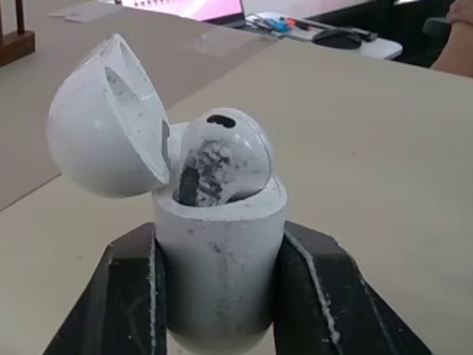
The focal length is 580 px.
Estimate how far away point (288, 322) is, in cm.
8.2
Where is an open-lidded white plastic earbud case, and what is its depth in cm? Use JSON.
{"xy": [113, 139], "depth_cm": 7.4}
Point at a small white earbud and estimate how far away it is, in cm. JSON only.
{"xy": [225, 168], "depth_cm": 8.0}
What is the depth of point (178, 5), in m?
1.11
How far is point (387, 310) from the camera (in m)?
0.07
